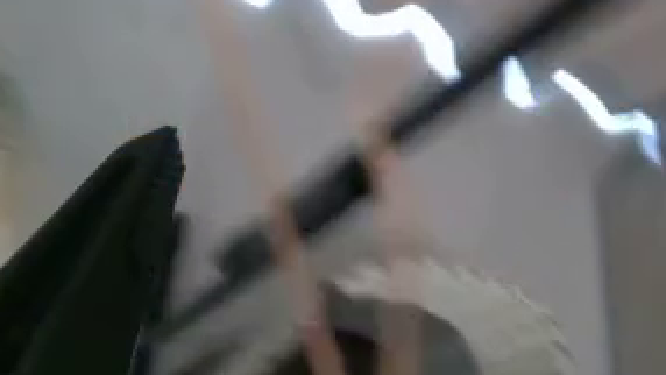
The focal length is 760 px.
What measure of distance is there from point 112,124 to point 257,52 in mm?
271

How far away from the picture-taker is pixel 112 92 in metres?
1.170

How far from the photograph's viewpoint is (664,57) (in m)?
1.374

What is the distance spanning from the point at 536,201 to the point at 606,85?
0.983ft

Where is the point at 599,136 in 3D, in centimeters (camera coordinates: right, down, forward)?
(56.4, -11.0, 154.9)

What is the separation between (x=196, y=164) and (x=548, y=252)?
686mm

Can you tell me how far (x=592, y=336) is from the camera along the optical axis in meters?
1.431

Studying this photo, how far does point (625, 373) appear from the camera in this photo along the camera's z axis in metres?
1.398

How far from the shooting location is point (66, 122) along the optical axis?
1.132 m

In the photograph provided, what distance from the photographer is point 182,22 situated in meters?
1.246

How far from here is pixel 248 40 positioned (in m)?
1.281

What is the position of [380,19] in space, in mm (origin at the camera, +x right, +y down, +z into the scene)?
(91, -315, 1401)

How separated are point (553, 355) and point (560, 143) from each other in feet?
2.437

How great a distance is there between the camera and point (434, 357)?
100.1cm

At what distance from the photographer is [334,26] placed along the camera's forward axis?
1354mm

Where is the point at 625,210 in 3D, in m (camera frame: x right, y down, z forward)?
(0.597, 0.046, 1.496)
